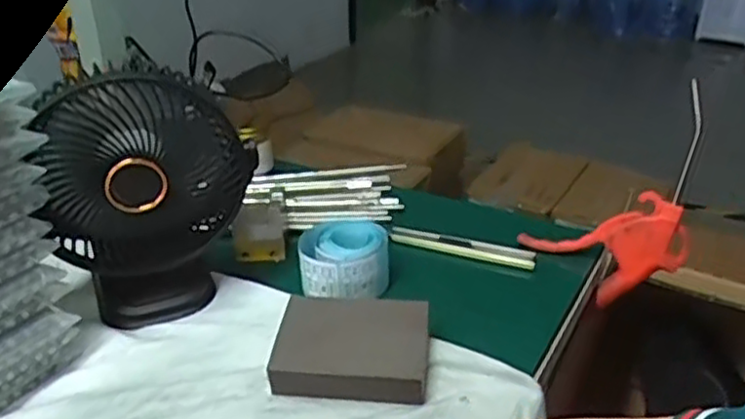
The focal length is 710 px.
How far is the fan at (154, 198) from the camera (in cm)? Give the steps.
Opposite edges: (133, 68), (133, 329)
Actual size ≈ 18.6 cm
Apparent size = 329 − 68 = 261 px
Depth = focal length × actual size ÷ apparent size = 710 × 18.6 ÷ 261 = 50.6 cm
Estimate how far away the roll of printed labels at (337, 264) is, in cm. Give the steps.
Opposite edges: (298, 259), (389, 259)
Actual size ≈ 7.1 cm
Apparent size = 389 − 298 = 91 px
Depth = focal length × actual size ÷ apparent size = 710 × 7.1 ÷ 91 = 55.4 cm
